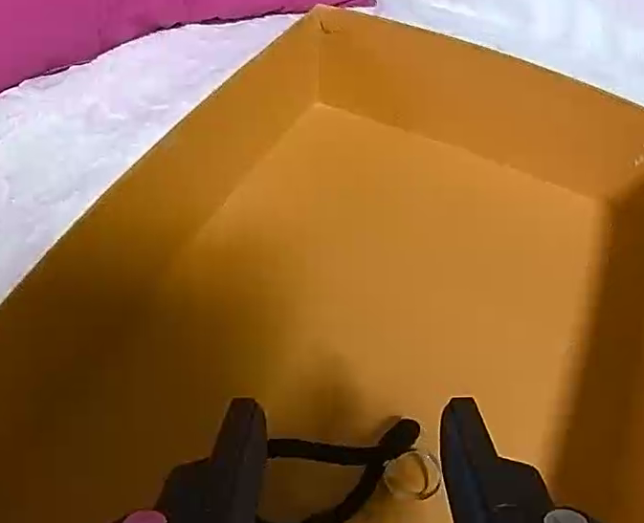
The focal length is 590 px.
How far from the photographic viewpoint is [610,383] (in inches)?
8.13

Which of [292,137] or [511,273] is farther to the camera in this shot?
[292,137]

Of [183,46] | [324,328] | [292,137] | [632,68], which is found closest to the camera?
[324,328]

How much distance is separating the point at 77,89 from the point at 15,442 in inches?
9.04

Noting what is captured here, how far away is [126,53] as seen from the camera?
1.149ft

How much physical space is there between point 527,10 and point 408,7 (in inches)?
4.58

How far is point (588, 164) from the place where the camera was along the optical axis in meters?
0.264

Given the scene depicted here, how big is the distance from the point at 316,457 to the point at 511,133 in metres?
0.183

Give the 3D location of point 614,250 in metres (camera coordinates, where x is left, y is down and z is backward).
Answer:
(-0.138, -0.005, -0.254)

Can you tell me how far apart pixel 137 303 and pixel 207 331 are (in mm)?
30

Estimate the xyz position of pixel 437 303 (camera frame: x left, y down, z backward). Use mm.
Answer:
(-46, 17, -230)

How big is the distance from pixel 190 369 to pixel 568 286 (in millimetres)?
161

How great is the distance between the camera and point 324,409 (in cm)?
19.8

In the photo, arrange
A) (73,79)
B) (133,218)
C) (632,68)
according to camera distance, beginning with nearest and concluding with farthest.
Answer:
(133,218) < (73,79) < (632,68)

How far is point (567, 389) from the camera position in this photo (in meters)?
0.206

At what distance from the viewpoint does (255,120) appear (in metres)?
0.262

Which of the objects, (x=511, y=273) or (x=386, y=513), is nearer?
(x=386, y=513)

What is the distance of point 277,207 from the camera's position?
0.863 ft

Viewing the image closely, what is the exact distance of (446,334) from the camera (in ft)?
0.724

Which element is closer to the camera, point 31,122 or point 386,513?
point 386,513

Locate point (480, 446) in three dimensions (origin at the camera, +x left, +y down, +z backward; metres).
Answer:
(-0.027, 0.032, -0.094)

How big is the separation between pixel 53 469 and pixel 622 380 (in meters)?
0.212

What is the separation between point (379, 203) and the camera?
0.266 meters
